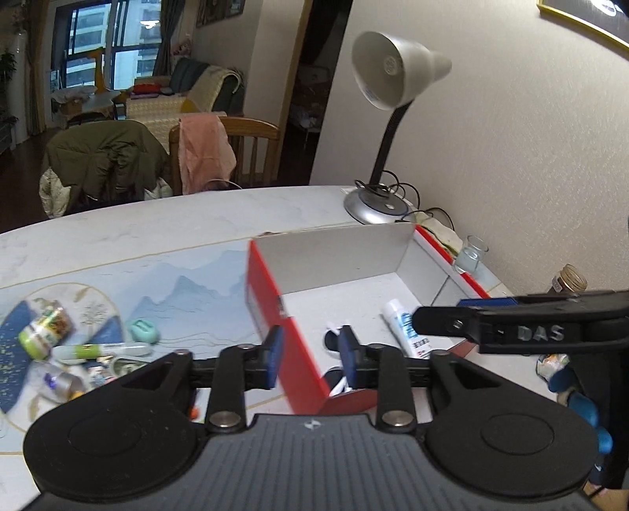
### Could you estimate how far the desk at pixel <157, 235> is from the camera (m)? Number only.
0.472

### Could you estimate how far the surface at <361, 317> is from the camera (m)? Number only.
0.426

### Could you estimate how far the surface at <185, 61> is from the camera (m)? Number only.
2.857

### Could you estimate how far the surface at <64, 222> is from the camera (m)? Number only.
0.439

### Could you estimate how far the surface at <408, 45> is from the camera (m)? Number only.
0.331

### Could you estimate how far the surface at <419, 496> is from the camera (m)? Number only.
0.036

